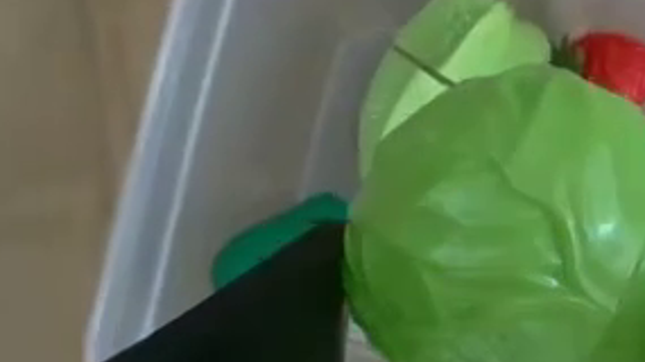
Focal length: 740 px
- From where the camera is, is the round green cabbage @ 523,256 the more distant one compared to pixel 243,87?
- No.
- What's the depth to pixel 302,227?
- 0.239 m.
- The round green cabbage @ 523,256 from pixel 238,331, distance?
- 0.033 m.
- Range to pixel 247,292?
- 0.084 m.
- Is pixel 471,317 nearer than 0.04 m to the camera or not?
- No.
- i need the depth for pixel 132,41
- 0.314 m.
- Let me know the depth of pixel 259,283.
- 0.086 m.
